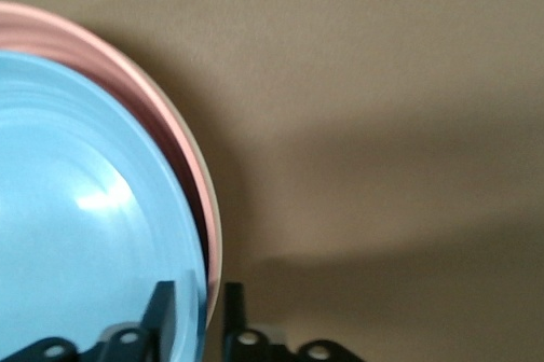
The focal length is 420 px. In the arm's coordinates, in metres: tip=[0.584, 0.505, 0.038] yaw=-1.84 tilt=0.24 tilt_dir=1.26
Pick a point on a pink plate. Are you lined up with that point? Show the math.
Pink plate: pixel (42, 26)
Going straight down, the gripper lands at: (202, 306)
Offset right in the picture ≈ -0.070 m
Offset up in the picture ≈ 0.115 m
Picture right, in the arm's axes = (cos(yaw), sin(yaw)) = (cos(-1.84), sin(-1.84)) = (-0.266, -0.964)
Picture up, in the arm's axes = (-sin(yaw), cos(yaw)) = (0.964, -0.266)
Move = offset right * picture right + offset up * picture up = -0.070 * (-0.266, -0.964) + 0.115 * (0.964, -0.266) = (0.129, 0.037) m
Target = tip + move = (0.584, 0.505) + (0.129, 0.037) = (0.713, 0.542) m
Distance to move = sqrt(0.129^2 + 0.037^2) = 0.134 m
Lined up (within 0.02 m)? 0.134 >= 0.02, so no
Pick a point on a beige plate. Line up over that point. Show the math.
Beige plate: pixel (215, 231)
Going straight down, the gripper lands at: (202, 306)
Offset right in the picture ≈ 0.003 m
Offset up in the picture ≈ 0.029 m
Picture right, in the arm's axes = (cos(yaw), sin(yaw)) = (cos(-1.84), sin(-1.84)) = (-0.266, -0.964)
Picture up, in the arm's axes = (-sin(yaw), cos(yaw)) = (0.964, -0.266)
Move = offset right * picture right + offset up * picture up = 0.003 * (-0.266, -0.964) + 0.029 * (0.964, -0.266) = (0.027, -0.011) m
Target = tip + move = (0.584, 0.505) + (0.027, -0.011) = (0.611, 0.494) m
Distance to move = sqrt(0.027^2 + (-0.011)^2) = 0.029 m
Already lined up (within 0.02 m)? 0.029 >= 0.02, so no
